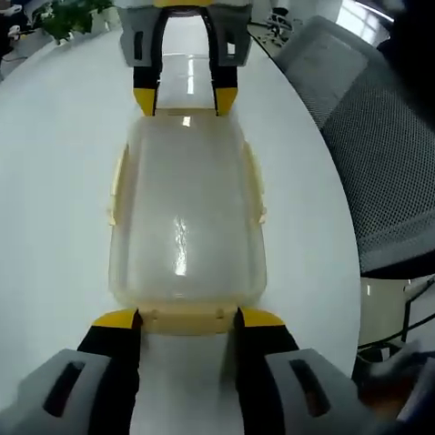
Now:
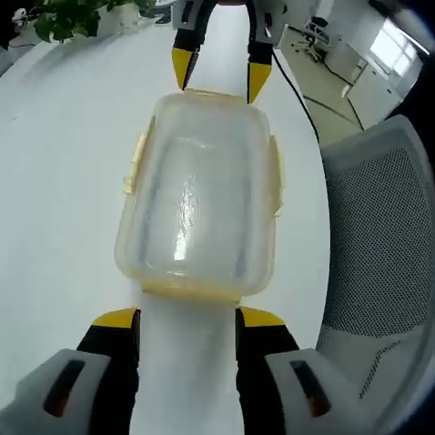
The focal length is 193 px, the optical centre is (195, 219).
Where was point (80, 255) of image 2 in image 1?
[95, 105]
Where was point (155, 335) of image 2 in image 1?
[158, 129]
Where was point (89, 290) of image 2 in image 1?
[99, 119]
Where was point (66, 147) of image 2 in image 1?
[84, 75]
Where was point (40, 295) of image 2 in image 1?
[47, 146]
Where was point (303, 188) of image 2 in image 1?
[261, 67]
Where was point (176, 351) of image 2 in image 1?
[181, 138]
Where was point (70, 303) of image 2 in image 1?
[78, 135]
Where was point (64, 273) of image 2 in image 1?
[77, 120]
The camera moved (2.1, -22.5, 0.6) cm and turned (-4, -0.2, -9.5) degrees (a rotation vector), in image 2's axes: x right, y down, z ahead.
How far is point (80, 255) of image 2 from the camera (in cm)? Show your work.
Same point in image 1: (95, 105)
Lens distortion: too large to triangulate
Depth by eye ~ 18.2 cm
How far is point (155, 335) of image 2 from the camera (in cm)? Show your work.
Same point in image 1: (158, 129)
Lens distortion: too large to triangulate
Depth by eye ~ 16.6 cm
